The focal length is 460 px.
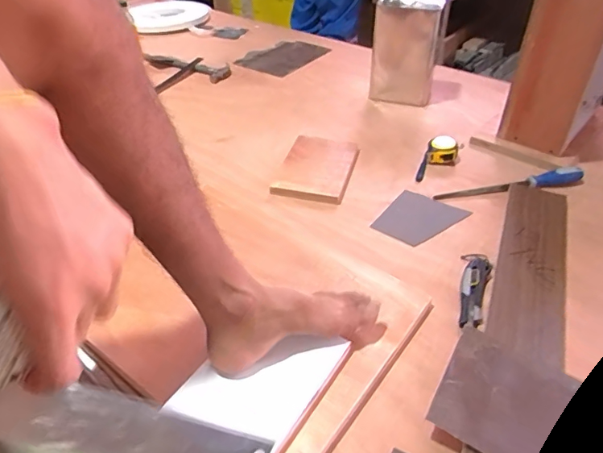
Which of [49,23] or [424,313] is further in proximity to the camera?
[424,313]

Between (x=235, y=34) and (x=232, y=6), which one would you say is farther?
(x=232, y=6)

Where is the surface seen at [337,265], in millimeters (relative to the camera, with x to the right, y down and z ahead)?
(58, 62, 739)

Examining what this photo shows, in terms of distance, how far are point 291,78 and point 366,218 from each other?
0.639 m

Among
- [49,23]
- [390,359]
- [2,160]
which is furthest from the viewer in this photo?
[390,359]

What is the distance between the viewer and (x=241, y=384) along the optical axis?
22.79 inches

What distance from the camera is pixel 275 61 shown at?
1.483 meters

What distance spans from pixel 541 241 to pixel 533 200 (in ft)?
0.423

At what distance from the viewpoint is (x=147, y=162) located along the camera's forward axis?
44.8cm

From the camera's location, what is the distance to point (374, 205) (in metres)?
0.901

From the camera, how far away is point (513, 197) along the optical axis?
877 millimetres

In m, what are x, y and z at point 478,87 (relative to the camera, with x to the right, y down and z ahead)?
(0.488, -0.382, 1.279)

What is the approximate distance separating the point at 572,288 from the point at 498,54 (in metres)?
1.324

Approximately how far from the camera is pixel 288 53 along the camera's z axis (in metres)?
1.536

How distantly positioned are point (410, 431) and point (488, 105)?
895 mm

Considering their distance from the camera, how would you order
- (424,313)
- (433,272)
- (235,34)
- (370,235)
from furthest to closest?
(235,34) > (370,235) > (433,272) > (424,313)

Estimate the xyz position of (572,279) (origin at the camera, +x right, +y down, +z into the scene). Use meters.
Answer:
(0.434, 0.085, 0.745)

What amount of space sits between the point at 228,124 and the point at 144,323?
62.6 cm

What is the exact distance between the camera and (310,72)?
1.362m

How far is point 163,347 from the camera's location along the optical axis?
0.647 meters

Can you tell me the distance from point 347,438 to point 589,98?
0.973 metres

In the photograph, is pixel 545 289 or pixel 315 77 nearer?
pixel 545 289

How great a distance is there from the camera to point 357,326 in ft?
2.019
